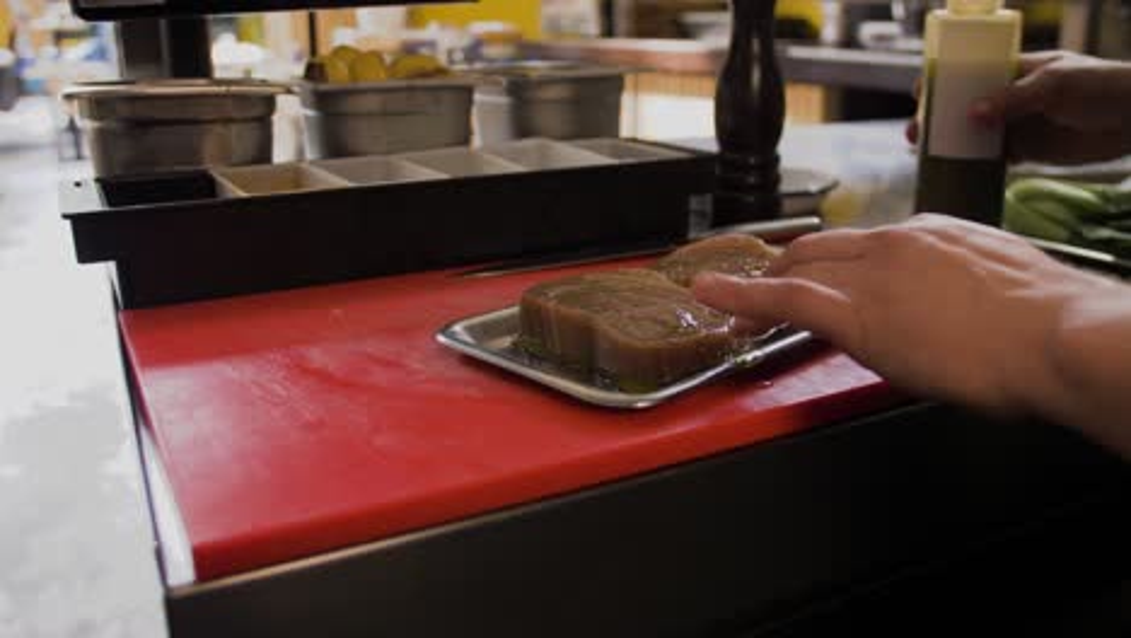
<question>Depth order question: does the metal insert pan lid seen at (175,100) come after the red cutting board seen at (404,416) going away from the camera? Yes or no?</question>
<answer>Yes.</answer>
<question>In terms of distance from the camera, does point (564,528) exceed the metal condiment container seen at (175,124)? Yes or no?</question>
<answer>No.</answer>
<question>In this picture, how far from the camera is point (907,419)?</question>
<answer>1002 mm.</answer>
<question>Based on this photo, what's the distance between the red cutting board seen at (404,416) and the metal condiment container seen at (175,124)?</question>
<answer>419 mm.</answer>
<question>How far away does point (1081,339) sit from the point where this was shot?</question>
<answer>884 mm.</answer>
